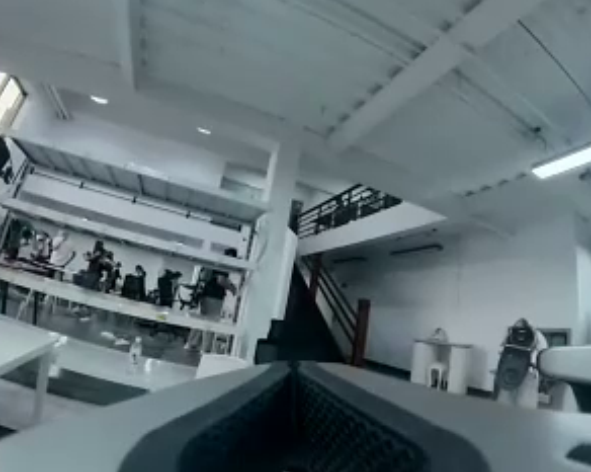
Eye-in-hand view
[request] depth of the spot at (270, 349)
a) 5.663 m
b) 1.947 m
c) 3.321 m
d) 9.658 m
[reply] b) 1.947 m
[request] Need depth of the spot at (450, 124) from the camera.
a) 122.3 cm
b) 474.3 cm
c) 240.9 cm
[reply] c) 240.9 cm
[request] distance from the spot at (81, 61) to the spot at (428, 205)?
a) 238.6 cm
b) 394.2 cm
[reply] b) 394.2 cm
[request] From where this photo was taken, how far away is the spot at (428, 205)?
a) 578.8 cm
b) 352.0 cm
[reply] b) 352.0 cm
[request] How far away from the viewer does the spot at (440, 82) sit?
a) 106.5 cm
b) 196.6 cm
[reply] b) 196.6 cm
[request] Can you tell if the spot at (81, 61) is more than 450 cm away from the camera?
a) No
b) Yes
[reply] a) No
